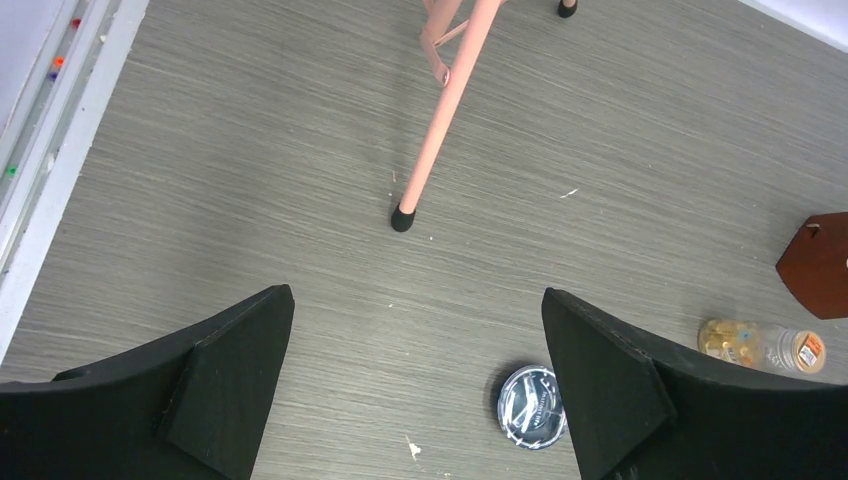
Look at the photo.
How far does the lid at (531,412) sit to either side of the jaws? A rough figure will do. Right by 10 cm
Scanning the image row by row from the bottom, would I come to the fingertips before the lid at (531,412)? No
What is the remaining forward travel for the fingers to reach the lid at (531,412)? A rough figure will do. 5 cm
